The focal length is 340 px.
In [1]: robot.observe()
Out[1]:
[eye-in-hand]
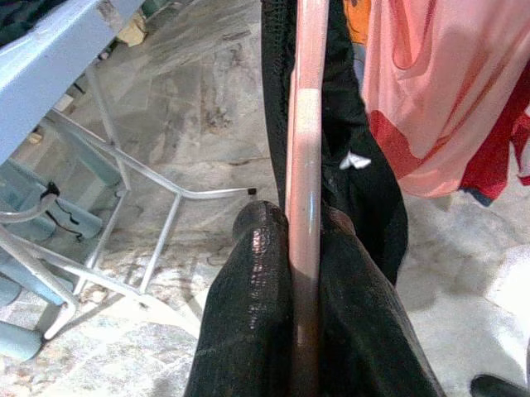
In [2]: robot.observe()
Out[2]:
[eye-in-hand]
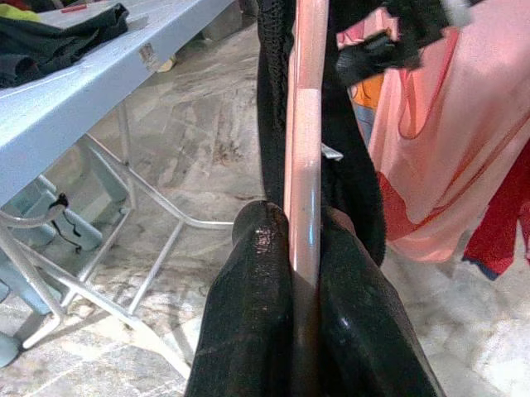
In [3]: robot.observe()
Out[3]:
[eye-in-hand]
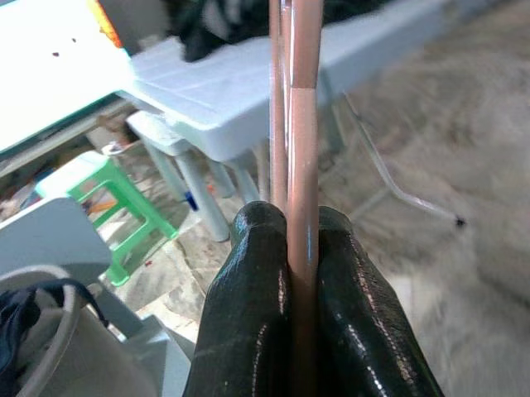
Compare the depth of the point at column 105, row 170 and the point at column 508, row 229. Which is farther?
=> the point at column 105, row 170
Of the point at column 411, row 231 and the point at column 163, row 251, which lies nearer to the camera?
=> the point at column 411, row 231
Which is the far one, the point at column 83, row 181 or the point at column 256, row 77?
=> the point at column 83, row 181
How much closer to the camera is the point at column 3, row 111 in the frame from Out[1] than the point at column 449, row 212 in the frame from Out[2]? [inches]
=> 11.8 inches
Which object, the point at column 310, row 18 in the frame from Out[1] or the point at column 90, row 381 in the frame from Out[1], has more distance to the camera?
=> the point at column 90, row 381 in the frame from Out[1]
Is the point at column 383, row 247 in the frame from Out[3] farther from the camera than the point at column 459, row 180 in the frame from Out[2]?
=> yes
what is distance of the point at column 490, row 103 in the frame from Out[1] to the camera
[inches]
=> 20.6 inches
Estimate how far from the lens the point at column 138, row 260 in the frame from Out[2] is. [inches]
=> 44.2 inches
